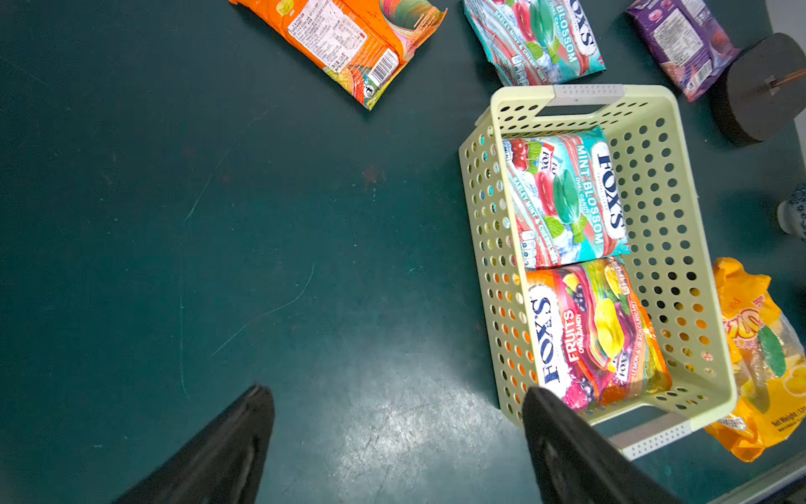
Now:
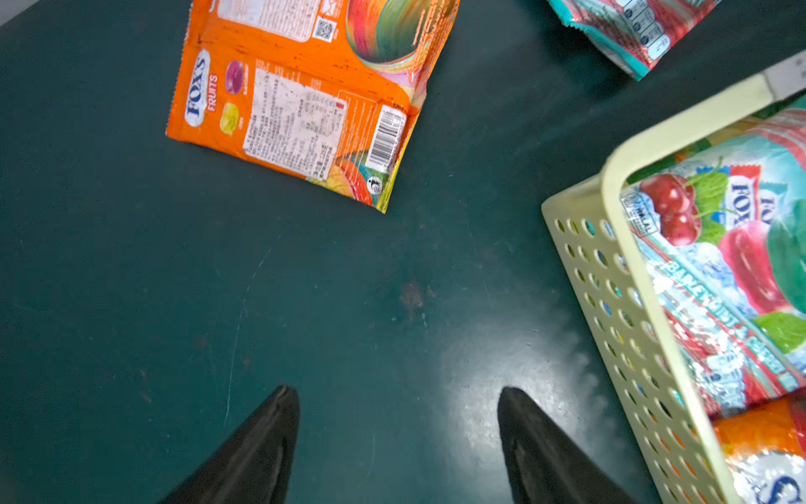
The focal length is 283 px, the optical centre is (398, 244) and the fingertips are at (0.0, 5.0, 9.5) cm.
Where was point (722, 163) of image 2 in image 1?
[540, 140]
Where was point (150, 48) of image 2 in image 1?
out of view
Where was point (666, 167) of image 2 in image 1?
[519, 137]
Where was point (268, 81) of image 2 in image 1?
out of view
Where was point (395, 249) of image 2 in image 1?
[367, 140]
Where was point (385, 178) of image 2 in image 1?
[377, 89]
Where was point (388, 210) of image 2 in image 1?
[372, 110]
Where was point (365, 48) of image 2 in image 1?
[388, 12]
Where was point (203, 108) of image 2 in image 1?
out of view
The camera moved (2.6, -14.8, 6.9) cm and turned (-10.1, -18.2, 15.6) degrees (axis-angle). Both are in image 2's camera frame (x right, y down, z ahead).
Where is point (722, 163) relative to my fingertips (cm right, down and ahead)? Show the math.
Match in image 1: (540, 140)
Lens distortion: small
Corrected for the turn = (540, 140) rotated by (10.1, 18.2, -15.6) degrees = (647, -22)
Shift in y = -22 − 163 = -185 px
Pixels from centre = -22 − 244 = -266 px
Depth = (focal length × move down − pixels from centre × move ahead) ÷ shift = (283 × (-14.8) − (-266) × 6.9) ÷ (-185) = (-4188.4 − (-1835.4)) ÷ (-185) = -2353 ÷ (-185) = 12.7 cm
Right of the camera ≈ 14.6 cm
Down from the camera ≈ -3.4 cm
From the fingertips = (right, down, depth) − fingertips = (14.6, -3.4, 12.7) − (0.0, 5.0, 9.5) = (14.6, -8.4, 3.2) cm
Would closing now pinch that exact spot? no
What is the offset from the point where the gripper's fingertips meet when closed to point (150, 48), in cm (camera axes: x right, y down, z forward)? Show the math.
Match in image 1: out of view, so can't triangulate
Depth ≈ 19.7 cm
Right of the camera ≈ -17.4 cm
Down from the camera ≈ -12.8 cm
From the fingertips = (right, down, depth) − fingertips = (-17.4, -12.8, 19.7) − (0.0, 5.0, 9.5) = (-17.4, -17.8, 10.2) cm
Would closing now pinch that exact spot? no
